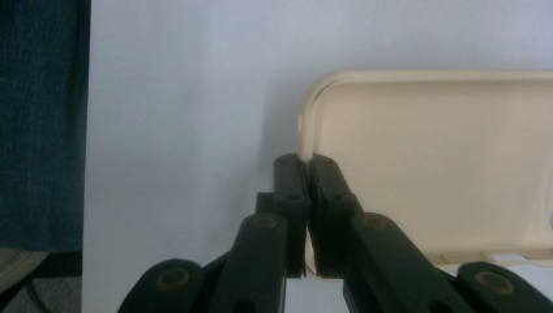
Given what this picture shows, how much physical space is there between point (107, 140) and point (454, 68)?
156mm

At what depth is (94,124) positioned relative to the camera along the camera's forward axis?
120mm

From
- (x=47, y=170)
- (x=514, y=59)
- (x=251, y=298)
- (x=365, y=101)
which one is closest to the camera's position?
(x=251, y=298)

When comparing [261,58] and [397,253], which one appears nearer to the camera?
[397,253]

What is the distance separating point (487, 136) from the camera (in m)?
0.13

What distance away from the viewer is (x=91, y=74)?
0.384 feet

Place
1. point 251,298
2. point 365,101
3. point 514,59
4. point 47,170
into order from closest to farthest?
point 251,298
point 365,101
point 514,59
point 47,170

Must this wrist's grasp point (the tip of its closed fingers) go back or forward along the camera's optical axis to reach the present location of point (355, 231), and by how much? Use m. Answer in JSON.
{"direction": "back", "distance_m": 0.045}

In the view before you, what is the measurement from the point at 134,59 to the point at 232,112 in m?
0.05

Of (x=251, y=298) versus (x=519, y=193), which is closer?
(x=251, y=298)

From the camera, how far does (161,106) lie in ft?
0.40

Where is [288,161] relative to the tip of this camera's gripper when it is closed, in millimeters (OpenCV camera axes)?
(-4, -5, -5)

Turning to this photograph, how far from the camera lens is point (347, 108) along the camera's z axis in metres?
0.11

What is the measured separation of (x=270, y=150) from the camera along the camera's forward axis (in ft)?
0.42

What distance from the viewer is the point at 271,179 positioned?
0.433 feet

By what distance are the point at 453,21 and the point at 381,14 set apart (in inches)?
1.36

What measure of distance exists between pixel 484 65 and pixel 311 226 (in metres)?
0.12

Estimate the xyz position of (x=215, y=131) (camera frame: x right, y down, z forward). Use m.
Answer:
(-0.027, -0.011, 0.126)

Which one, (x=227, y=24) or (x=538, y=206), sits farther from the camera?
(x=538, y=206)

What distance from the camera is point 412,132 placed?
0.12 metres

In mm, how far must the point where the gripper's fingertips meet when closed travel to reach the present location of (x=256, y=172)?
26

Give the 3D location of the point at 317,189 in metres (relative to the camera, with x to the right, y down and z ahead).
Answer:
(0.012, 0.010, 0.084)

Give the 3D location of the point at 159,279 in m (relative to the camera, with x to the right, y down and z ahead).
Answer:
(-0.023, 0.024, 0.055)

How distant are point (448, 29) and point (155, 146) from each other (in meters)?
0.14

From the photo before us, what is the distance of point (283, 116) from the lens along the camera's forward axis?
0.418 ft

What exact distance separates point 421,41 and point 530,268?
13.6 cm

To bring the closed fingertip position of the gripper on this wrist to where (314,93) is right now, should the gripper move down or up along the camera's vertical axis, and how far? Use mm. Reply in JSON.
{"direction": "up", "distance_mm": 32}
